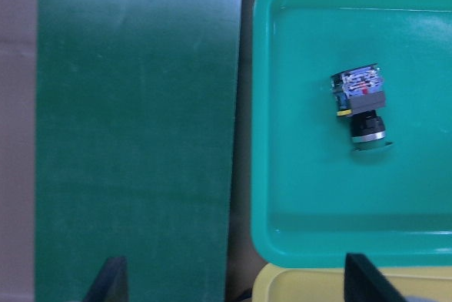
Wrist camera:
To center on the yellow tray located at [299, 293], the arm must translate right.
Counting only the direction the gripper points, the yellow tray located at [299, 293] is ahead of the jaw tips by 0.184 m.
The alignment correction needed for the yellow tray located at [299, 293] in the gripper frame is 0.079 m to the right and 0.118 m down.
